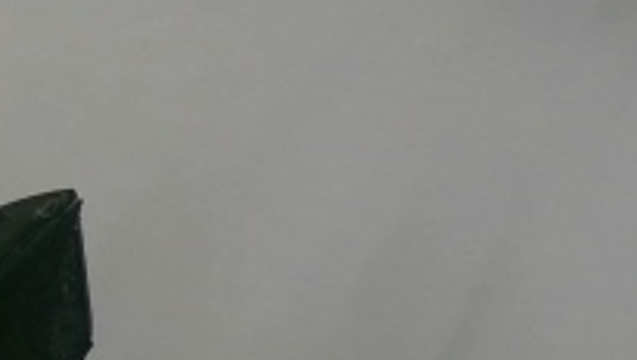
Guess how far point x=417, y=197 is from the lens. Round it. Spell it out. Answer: Ten inches
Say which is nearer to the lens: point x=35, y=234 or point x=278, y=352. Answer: Point x=35, y=234
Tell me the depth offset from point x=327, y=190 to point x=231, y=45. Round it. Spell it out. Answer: Two inches
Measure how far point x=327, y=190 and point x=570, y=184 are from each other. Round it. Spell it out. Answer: Three inches
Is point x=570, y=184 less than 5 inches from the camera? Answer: No
